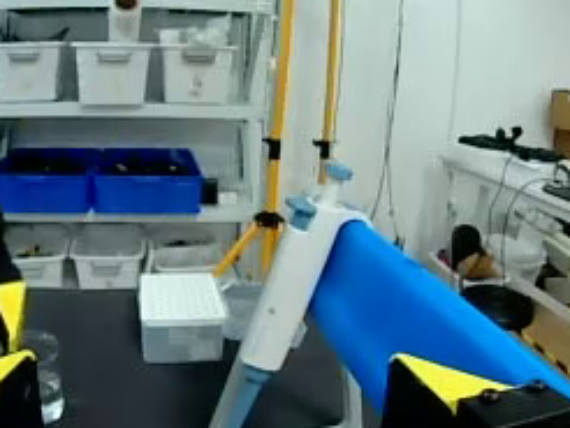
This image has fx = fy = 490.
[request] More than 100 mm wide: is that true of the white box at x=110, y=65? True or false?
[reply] true
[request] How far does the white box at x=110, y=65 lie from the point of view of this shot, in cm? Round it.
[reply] 168 cm
